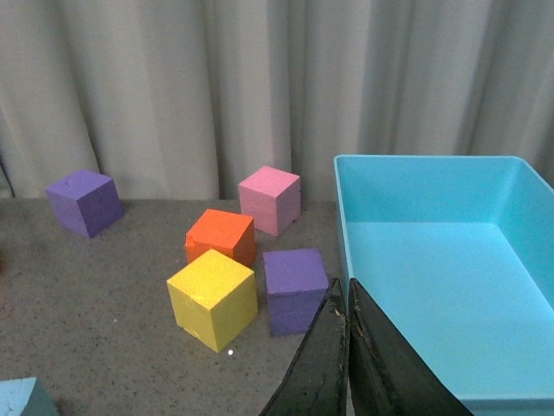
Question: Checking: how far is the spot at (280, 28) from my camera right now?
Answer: Close to 50.1 centimeters.

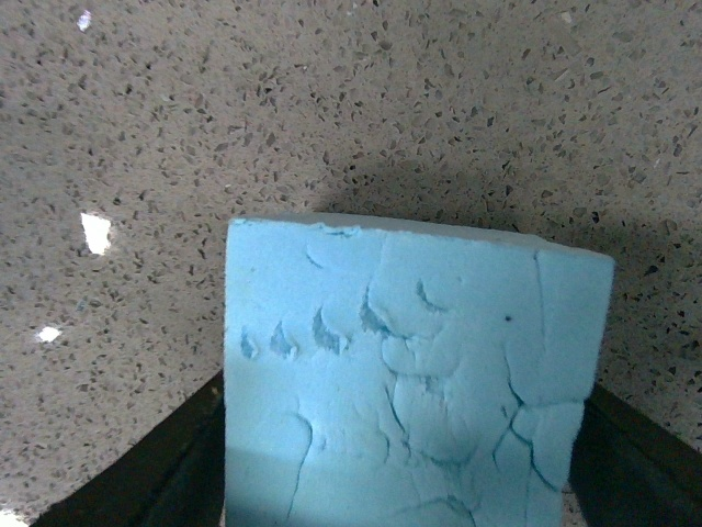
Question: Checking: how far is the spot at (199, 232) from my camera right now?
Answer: Close to 12.5 centimeters.

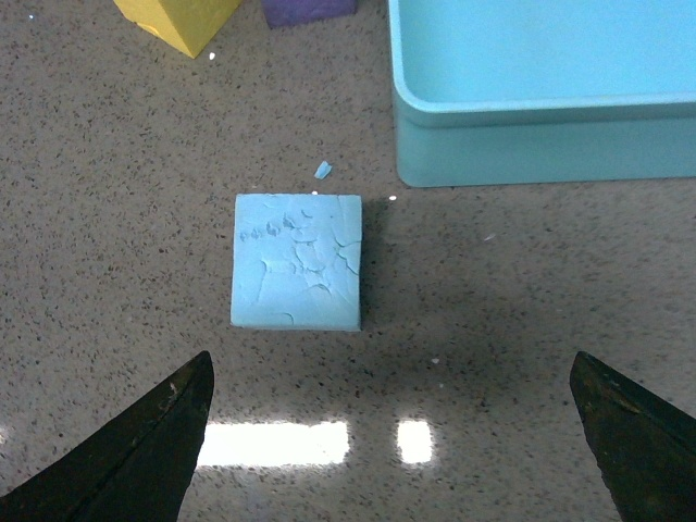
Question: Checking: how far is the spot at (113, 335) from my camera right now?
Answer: Close to 24.4 centimeters.

